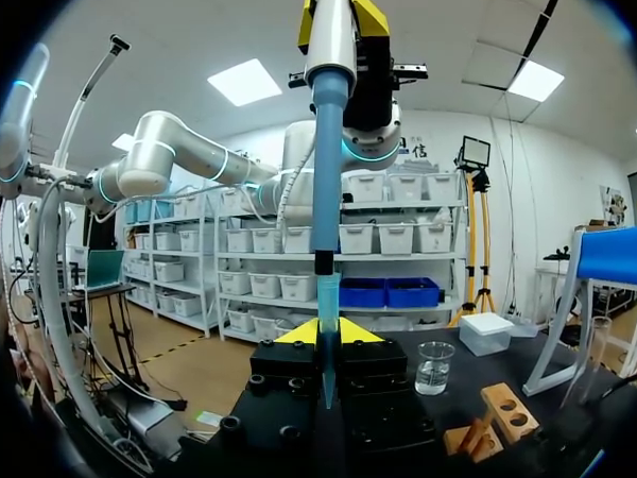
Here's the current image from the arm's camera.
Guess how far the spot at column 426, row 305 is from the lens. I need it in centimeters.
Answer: 152.2 cm
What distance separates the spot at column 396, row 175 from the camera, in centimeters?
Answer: 172.0 cm
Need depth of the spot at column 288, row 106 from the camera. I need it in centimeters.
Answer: 228.8 cm
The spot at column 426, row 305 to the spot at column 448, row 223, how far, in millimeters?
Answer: 653 mm
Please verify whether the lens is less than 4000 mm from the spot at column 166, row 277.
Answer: Yes
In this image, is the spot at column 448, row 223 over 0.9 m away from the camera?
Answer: Yes
